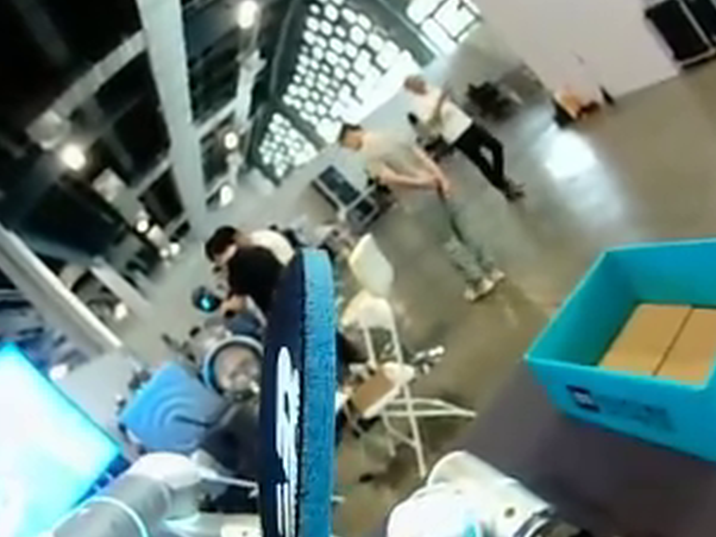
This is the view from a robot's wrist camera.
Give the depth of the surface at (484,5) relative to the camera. 571.9 centimetres
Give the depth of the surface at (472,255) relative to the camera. 426.9 centimetres
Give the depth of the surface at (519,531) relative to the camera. 51.1 centimetres
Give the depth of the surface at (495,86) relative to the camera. 705.8 centimetres
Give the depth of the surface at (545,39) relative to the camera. 548.9 centimetres
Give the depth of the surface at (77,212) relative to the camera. 693.1 centimetres
